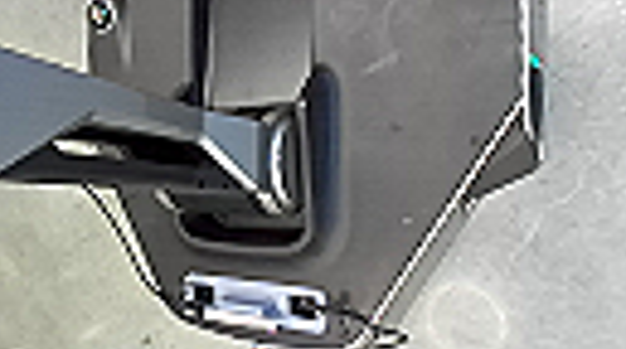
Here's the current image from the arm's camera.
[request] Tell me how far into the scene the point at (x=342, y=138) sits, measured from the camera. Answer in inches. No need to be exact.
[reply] It's about 20 in away.
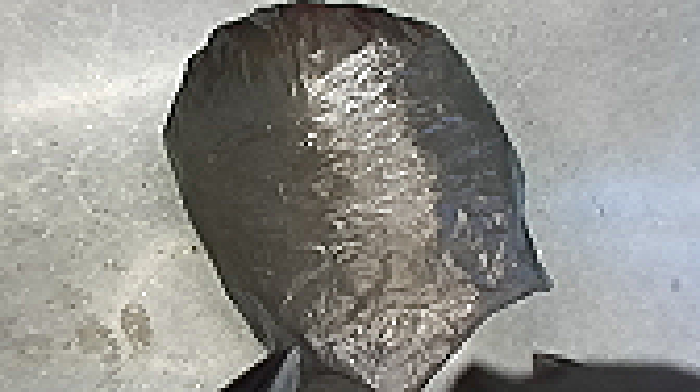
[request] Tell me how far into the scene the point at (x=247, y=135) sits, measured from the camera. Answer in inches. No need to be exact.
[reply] It's about 11 in away.
